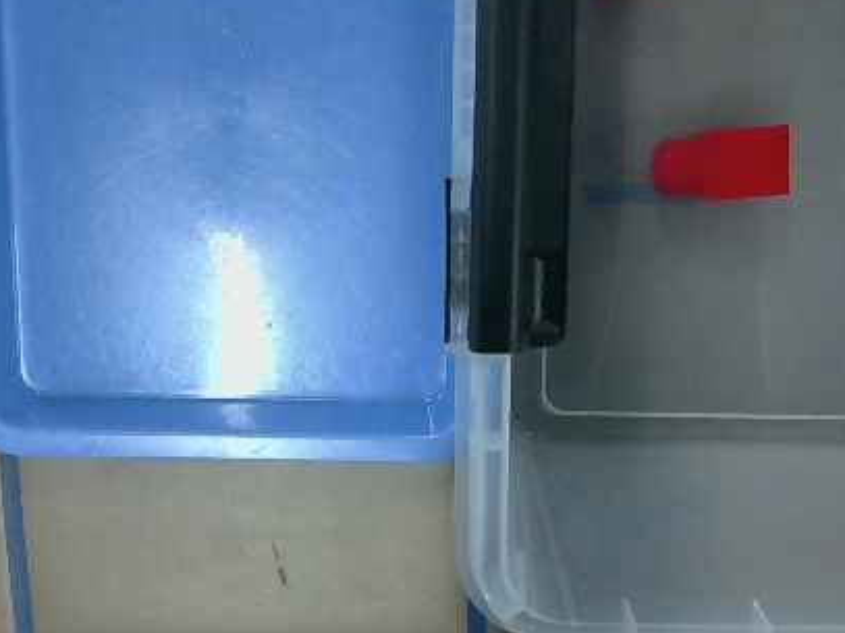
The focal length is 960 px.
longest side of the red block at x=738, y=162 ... 60 mm
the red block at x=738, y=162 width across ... 29 mm
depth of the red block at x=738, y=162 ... 426 mm
